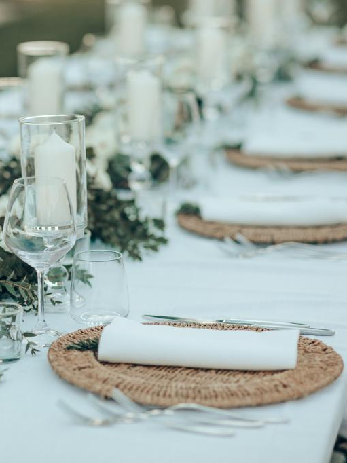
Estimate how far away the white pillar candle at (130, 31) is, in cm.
375.1
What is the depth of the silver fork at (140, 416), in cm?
170.2
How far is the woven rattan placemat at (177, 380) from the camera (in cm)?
176.4
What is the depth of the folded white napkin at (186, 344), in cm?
180.8
